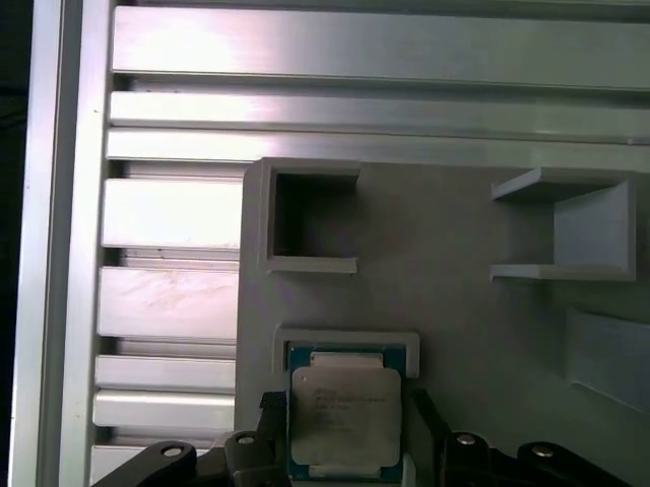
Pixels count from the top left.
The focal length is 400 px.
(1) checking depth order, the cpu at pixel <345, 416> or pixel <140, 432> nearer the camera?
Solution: The cpu at pixel <345, 416>, by the look of it.
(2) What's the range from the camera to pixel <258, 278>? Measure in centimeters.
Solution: Close to 17.3 centimeters.
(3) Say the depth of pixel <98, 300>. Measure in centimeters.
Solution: It's roughly 18.1 centimeters from the lens.
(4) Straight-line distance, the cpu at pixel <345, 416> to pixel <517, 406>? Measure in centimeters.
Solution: roughly 7.6 centimeters
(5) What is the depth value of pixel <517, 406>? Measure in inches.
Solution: It's roughly 6.7 inches from the lens.
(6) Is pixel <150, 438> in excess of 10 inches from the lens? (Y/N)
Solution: N
